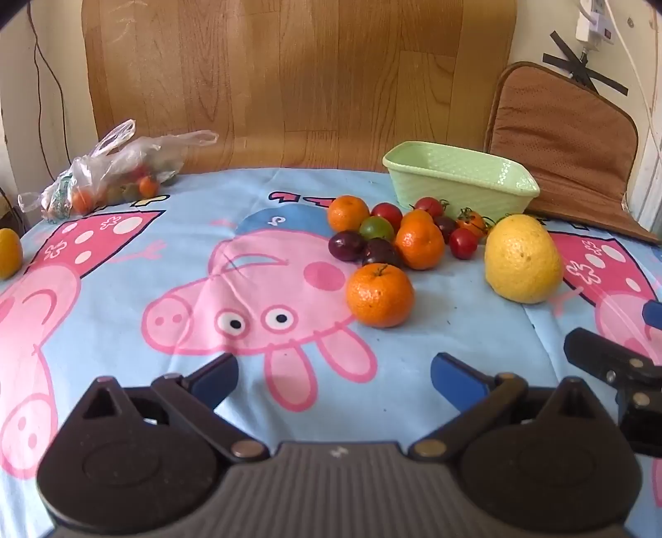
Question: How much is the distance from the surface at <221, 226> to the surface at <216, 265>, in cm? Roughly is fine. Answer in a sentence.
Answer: The direct distance between the surface at <221, 226> and the surface at <216, 265> works out to 7 cm.

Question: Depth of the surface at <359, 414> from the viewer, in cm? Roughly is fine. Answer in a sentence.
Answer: The surface at <359, 414> lies at roughly 14 cm from the camera.

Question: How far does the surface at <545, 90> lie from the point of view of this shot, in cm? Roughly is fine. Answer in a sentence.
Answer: The range from the camera to the surface at <545, 90> is 35 cm.

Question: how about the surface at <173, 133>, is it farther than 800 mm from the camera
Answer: no

